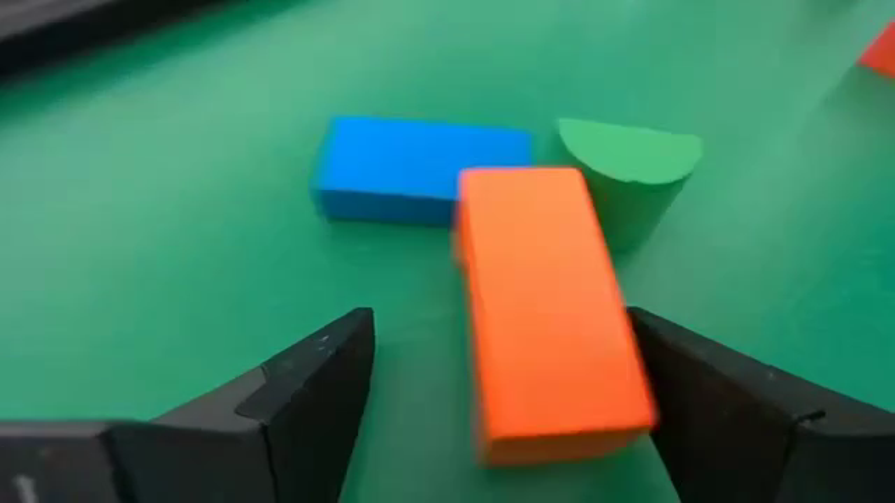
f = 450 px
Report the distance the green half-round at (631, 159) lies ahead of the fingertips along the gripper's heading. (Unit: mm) Around 18 millimetres to go.
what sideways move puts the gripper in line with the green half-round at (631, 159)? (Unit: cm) About 3.5 centimetres to the right, I think.
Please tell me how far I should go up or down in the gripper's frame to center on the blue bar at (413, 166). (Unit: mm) The gripper should go 35 millimetres up.
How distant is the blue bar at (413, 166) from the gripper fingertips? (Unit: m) 0.054 metres away.
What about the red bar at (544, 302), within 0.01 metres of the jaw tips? No.
